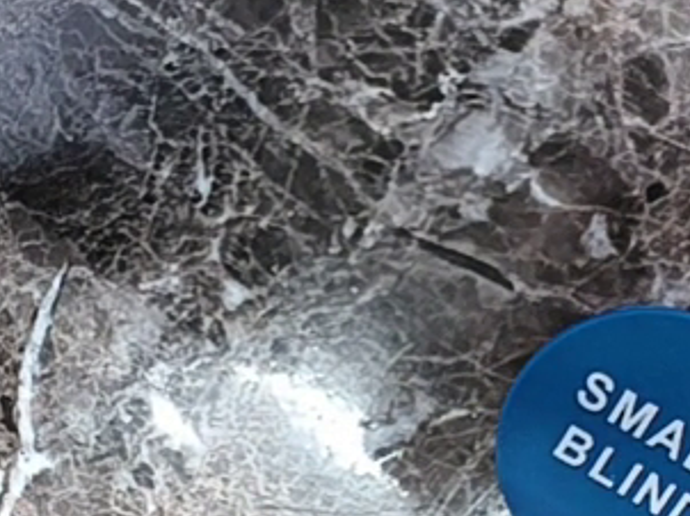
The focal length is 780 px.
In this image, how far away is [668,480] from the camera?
11.3 centimetres

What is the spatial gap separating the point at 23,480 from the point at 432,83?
5.07 inches

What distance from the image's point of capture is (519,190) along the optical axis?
0.122 meters

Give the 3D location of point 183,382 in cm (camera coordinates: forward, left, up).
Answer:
(14.9, 3.1, -2.4)

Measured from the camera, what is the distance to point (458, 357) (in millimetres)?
128

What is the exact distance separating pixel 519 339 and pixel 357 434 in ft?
0.112

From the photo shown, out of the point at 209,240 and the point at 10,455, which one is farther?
the point at 10,455

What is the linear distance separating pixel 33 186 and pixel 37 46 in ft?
0.098

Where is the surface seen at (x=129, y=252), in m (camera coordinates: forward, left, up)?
(0.151, 0.042, 0.001)

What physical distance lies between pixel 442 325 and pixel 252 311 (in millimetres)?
35

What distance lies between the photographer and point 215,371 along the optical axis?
0.479 ft

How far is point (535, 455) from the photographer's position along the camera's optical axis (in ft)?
0.398

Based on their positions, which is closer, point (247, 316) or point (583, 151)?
point (583, 151)

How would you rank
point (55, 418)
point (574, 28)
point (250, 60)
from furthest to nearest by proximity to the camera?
point (55, 418) → point (250, 60) → point (574, 28)

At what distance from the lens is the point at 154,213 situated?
14.7cm

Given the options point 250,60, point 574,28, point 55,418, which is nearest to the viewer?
point 574,28

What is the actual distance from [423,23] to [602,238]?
0.045 m

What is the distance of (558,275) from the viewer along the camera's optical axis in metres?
0.121

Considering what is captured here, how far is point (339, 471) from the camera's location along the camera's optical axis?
0.139 metres

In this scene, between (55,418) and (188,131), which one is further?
(55,418)

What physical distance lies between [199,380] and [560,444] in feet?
0.225

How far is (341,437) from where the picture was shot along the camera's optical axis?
0.452 ft

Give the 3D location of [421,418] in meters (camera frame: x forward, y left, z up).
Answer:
(0.132, -0.013, -0.028)
